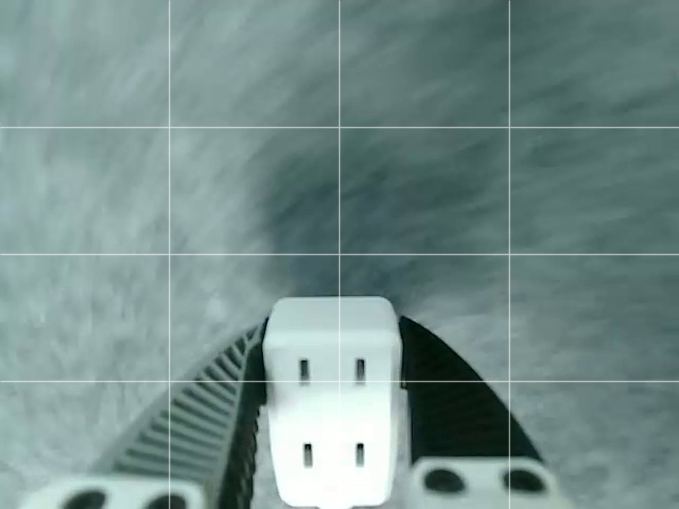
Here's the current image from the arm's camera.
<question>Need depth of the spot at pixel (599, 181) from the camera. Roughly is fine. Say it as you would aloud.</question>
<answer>One hundred twenty-two millimetres</answer>
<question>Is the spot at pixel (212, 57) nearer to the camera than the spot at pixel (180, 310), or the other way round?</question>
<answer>The spot at pixel (212, 57)</answer>
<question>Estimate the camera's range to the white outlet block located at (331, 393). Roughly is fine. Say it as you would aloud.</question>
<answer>One hundred twelve millimetres</answer>
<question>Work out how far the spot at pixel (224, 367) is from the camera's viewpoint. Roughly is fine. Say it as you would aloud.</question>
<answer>One hundred four millimetres</answer>
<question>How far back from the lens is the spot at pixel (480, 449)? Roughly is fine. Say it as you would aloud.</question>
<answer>Eighty-one millimetres</answer>
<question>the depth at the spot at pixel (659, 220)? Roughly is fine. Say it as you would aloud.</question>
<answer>One hundred twenty-six millimetres</answer>
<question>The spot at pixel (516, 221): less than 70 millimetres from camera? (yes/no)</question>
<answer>No</answer>
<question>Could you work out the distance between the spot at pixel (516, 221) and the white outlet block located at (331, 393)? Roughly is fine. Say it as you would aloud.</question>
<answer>Sixty-six millimetres</answer>
